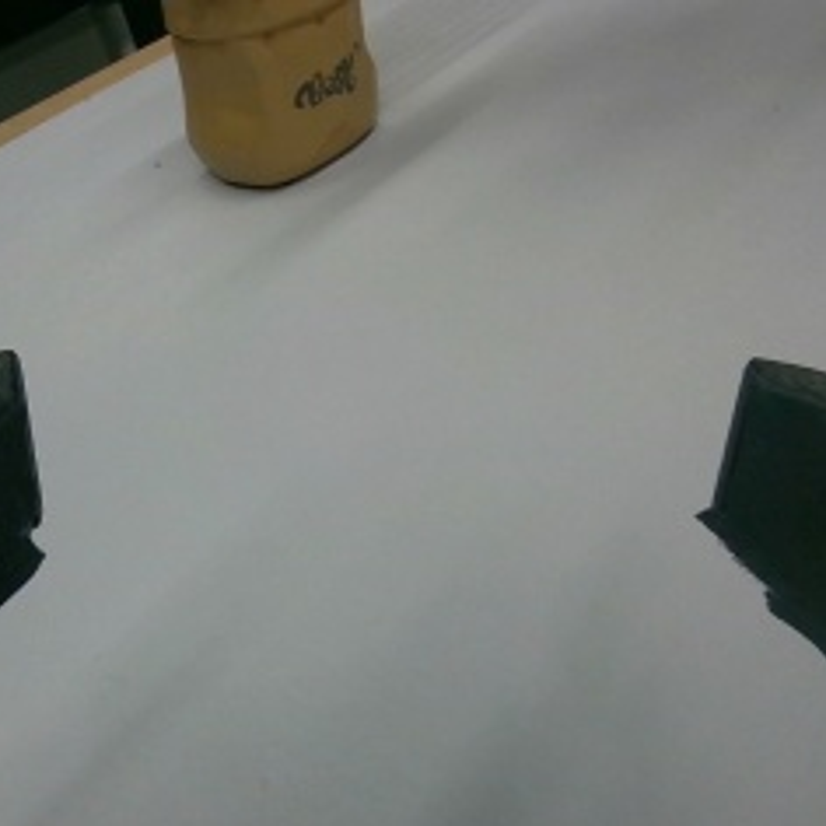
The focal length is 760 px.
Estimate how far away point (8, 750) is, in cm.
16.0
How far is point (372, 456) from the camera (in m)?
0.199
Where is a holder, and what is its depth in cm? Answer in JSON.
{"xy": [274, 85], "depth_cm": 28.8}
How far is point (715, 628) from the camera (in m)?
0.148
